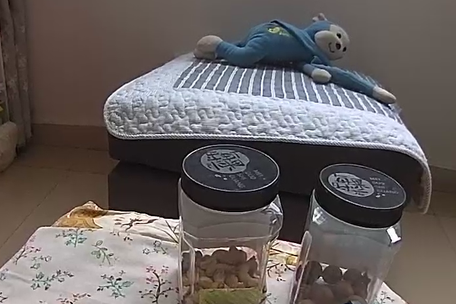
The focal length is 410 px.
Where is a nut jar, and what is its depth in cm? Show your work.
Pixel: (228, 185)
Endpoints: (179, 232), (279, 231)
Span in the image = √((279 − 179)² + (232 − 231)²) = 100 px
Physical span ≈ 9.3 cm
Depth = focal length × physical span / span in the image = 410 × 9.3 / 100 = 38.1 cm
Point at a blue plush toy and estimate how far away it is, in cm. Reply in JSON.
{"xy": [275, 42], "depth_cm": 85.6}
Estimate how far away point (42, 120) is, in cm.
141.0
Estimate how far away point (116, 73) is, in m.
1.265
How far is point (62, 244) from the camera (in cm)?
52.1
